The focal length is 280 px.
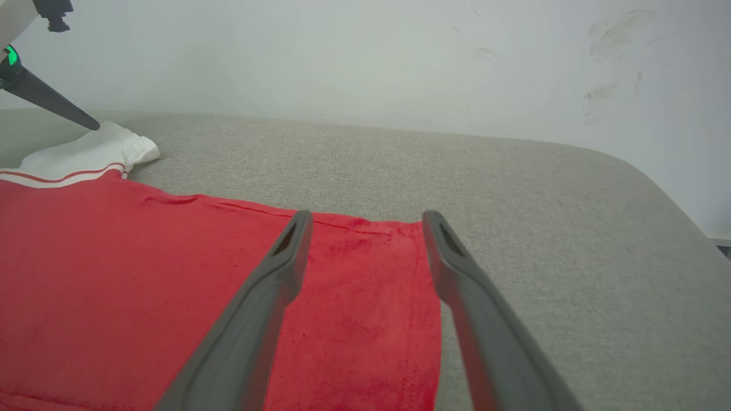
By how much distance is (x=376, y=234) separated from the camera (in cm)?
21.5

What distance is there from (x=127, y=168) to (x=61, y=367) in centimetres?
18.8

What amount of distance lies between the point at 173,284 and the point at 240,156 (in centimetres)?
15.6

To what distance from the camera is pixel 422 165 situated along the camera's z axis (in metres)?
0.29

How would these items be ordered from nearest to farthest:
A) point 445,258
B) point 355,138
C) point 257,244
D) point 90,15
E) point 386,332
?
point 445,258 < point 386,332 < point 257,244 < point 355,138 < point 90,15

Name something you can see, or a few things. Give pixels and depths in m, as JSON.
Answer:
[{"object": "pale wall", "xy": [365, 57], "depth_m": 0.462}]

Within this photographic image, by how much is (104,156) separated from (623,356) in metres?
0.47

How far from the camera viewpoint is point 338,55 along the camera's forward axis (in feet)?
1.53

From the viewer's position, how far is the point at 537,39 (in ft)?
1.35

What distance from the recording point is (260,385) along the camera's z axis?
0.06m

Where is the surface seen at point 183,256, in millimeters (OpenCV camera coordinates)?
(-129, 39, 197)

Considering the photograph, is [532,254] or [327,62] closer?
[532,254]

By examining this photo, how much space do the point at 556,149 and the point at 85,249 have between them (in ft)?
1.62

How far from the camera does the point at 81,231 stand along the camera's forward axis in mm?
212

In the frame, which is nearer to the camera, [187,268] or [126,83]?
[187,268]

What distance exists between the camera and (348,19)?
16.94 inches

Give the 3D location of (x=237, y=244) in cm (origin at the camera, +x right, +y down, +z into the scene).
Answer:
(-9.3, 3.2, 20.6)

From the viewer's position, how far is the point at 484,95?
1.561 ft
